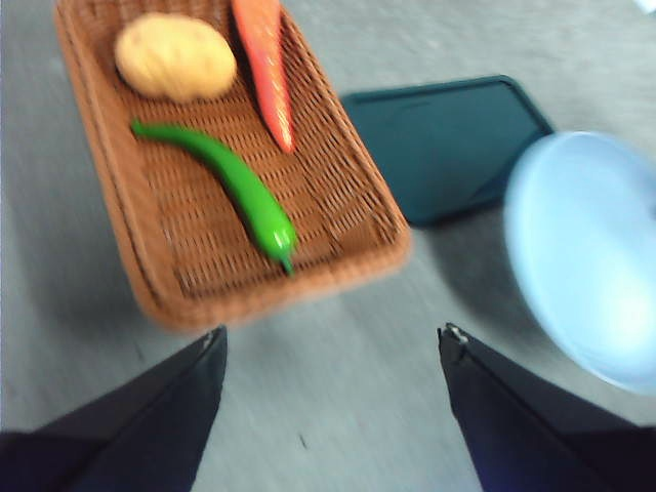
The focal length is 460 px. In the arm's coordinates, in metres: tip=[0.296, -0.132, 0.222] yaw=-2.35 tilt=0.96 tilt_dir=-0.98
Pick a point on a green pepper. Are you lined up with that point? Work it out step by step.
Green pepper: at (240, 192)
Where the gripper would land if lowered vertically: (246, 459)
Error right in the image ≈ -0.029 m
Error up in the image ≈ 0.176 m
Image right, in the arm's axes = (cos(yaw), sin(yaw)) = (cos(-2.35), sin(-2.35)) = (-0.703, -0.711)
Image up, in the arm's axes = (-sin(yaw), cos(yaw)) = (0.711, -0.703)
Move = error right × image right + error up × image up = -0.029 × (-0.703, -0.711) + 0.176 × (0.711, -0.703) = (0.146, -0.103) m
Goal = tip + move = (0.296, -0.132) + (0.146, -0.103) = (0.442, -0.235) m
Length of the move = √(0.146² + (-0.103)²) = 0.179 m
Lined up (within 0.02 m)? 0.179 ≥ 0.02, so no
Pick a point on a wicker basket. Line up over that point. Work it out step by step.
Wicker basket: at (338, 179)
Where the gripper would land if lowered vertically: (246, 459)
Error right in the image ≈ 0.049 m
Error up in the image ≈ 0.208 m
Image right, in the arm's axes = (cos(yaw), sin(yaw)) = (cos(-2.35), sin(-2.35)) = (-0.703, -0.711)
Image up, in the arm's axes = (-sin(yaw), cos(yaw)) = (0.711, -0.703)
Move = error right × image right + error up × image up = 0.049 × (-0.703, -0.711) + 0.208 × (0.711, -0.703) = (0.113, -0.181) m
Goal = tip + move = (0.296, -0.132) + (0.113, -0.181) = (0.409, -0.313) m
Length of the move = √(0.113² + (-0.181)²) = 0.213 m
Lined up before moving (within 0.02 m)? 0.213 ≥ 0.02, so no
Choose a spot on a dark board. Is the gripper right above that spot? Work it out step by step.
Dark board: at (445, 137)
Where the gripper would land if lowered vertically: (246, 459)
Error right in the image ≈ 0.181 m
Error up in the image ≈ 0.326 m
Image right, in the arm's axes = (cos(yaw), sin(yaw)) = (cos(-2.35), sin(-2.35)) = (-0.703, -0.711)
Image up, in the arm's axes = (-sin(yaw), cos(yaw)) = (0.711, -0.703)
Move = error right × image right + error up × image up = 0.181 × (-0.703, -0.711) + 0.326 × (0.711, -0.703) = (0.105, -0.358) m
Goal = tip + move = (0.296, -0.132) + (0.105, -0.358) = (0.401, -0.490) m
Length of the move = √(0.105² + (-0.358)²) = 0.373 m
Lined up (within 0.02 m)? 0.373 ≥ 0.02, so no
